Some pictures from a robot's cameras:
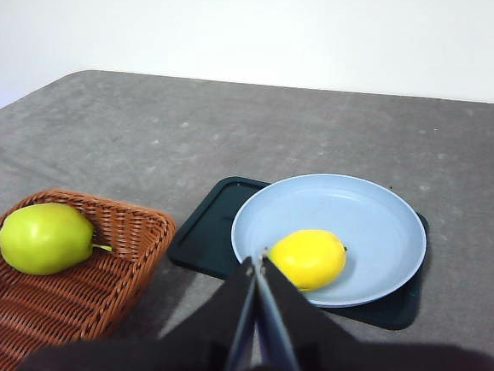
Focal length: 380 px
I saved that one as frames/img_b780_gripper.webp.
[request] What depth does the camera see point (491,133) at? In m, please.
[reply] 0.570
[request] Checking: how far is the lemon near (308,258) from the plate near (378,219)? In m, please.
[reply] 0.131
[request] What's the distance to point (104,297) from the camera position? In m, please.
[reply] 0.380
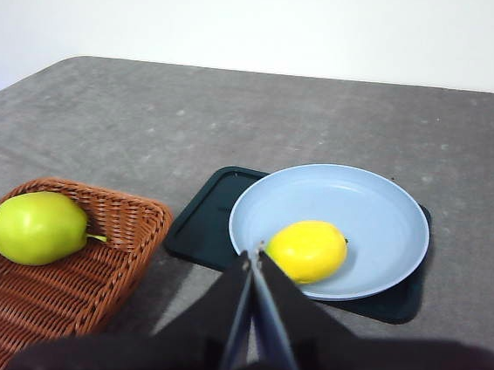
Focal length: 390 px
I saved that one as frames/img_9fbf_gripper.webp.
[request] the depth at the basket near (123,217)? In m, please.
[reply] 0.409
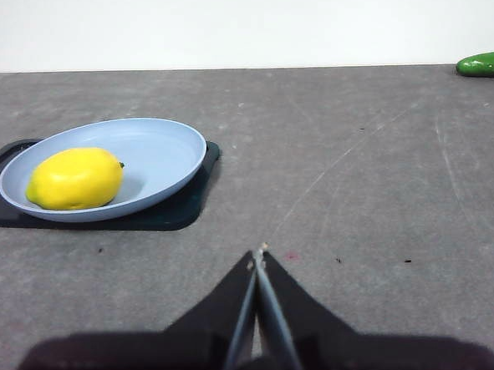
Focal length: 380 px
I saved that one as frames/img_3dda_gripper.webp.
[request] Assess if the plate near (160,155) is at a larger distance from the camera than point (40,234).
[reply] yes
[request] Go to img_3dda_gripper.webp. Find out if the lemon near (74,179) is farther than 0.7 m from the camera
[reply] no
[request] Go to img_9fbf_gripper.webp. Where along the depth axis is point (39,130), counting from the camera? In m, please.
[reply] 0.671
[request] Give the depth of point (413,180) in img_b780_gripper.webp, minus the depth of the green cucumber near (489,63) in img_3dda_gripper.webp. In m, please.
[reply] -0.095
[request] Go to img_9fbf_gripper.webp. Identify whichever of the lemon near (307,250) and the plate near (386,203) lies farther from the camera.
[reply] plate
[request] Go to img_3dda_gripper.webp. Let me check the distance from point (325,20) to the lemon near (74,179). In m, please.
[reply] 0.548
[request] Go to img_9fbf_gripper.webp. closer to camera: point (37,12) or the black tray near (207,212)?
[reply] black tray near (207,212)
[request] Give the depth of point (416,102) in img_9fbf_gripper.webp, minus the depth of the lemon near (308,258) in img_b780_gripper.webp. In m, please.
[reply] 0.307
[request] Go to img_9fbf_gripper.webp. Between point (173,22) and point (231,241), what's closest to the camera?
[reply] point (231,241)
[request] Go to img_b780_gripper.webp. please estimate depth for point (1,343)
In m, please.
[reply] 0.347
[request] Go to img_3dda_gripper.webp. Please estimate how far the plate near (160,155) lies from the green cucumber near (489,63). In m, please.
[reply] 0.539
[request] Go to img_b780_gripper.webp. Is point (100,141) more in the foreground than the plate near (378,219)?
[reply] no
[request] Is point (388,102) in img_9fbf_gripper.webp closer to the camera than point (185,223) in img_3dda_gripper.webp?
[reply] no
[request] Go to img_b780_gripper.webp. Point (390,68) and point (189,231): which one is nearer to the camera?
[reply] point (189,231)
